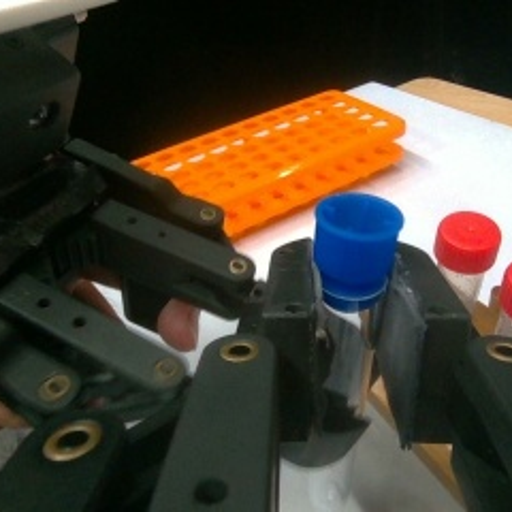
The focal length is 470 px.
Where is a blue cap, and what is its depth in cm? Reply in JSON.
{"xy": [359, 218], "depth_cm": 7.6}
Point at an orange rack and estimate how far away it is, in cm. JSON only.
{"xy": [295, 154], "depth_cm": 39.7}
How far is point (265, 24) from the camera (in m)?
1.15
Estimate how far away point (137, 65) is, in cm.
96.1
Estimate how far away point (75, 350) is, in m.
0.10
